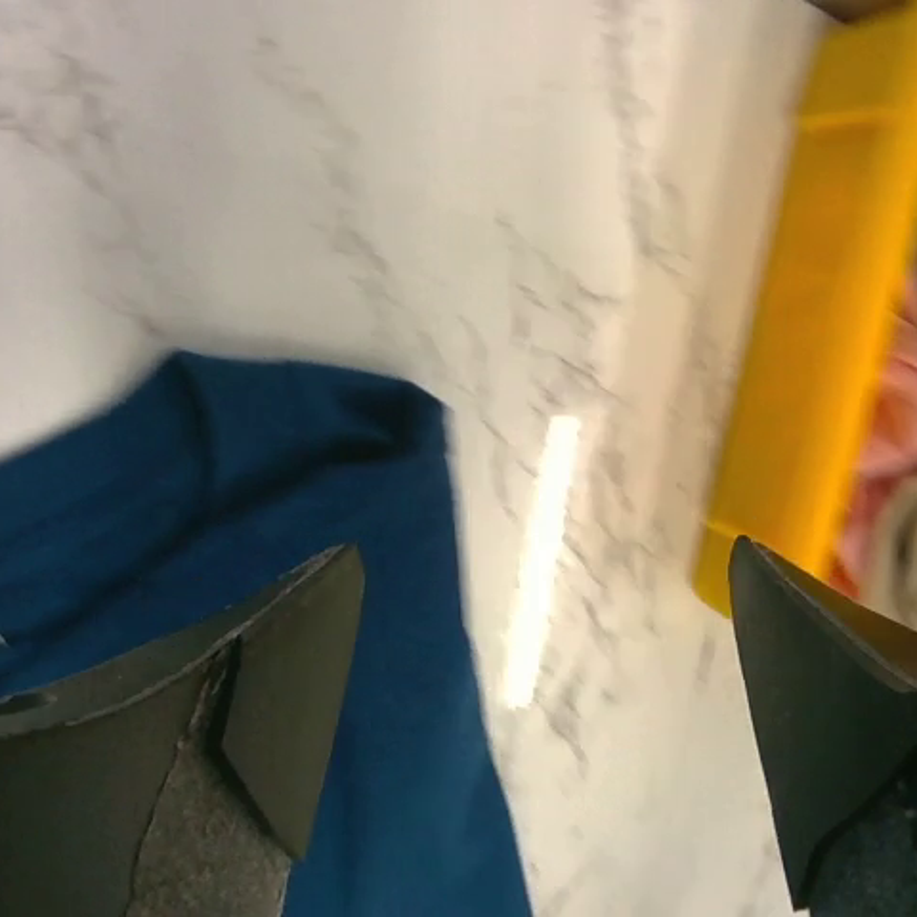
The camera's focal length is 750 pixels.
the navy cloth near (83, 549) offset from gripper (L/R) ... Left 10.9cm
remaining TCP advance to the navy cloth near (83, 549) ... 1.6cm
